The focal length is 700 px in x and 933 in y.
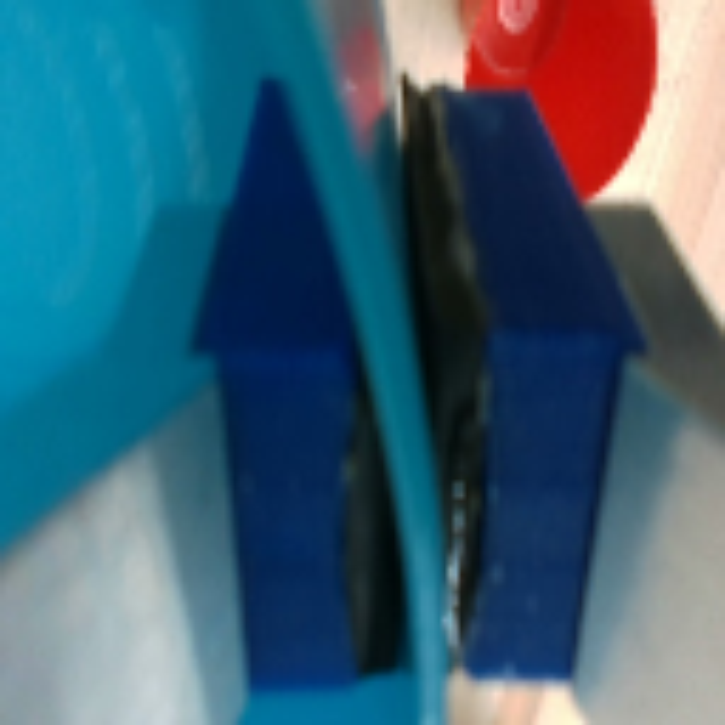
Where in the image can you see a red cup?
[569, 87]

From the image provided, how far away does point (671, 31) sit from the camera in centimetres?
33.4

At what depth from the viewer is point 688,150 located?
0.351 m

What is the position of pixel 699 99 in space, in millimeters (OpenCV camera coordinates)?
(163, -95, 342)

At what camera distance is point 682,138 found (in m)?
0.349

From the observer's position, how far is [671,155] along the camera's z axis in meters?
0.352

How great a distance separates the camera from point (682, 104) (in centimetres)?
34.3

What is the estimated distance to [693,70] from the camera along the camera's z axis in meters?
0.336

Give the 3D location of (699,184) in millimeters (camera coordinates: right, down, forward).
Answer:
(170, -67, 358)

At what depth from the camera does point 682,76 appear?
338mm

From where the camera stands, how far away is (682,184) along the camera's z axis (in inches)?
14.11
